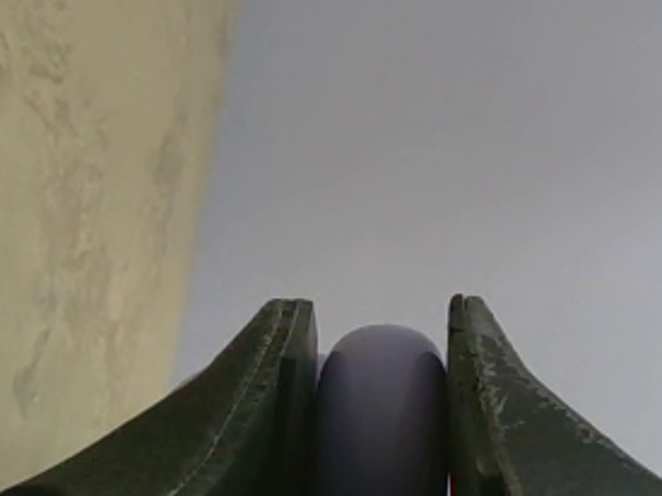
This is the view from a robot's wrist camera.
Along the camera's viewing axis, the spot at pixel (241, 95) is 0.870 meters out.
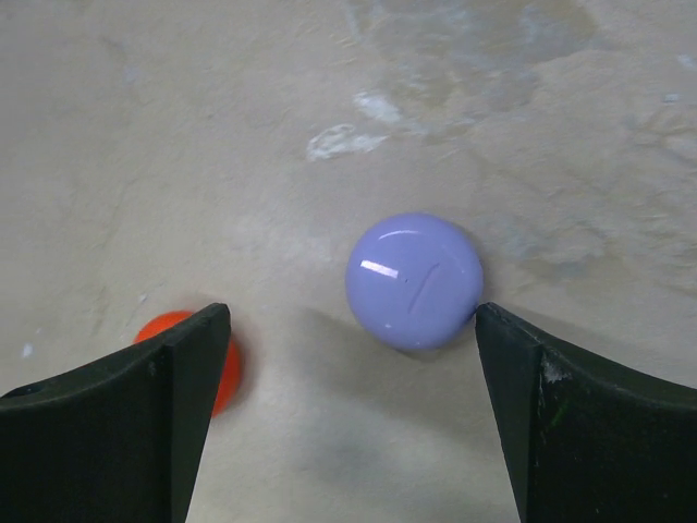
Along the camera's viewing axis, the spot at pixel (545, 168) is 0.156 meters out.
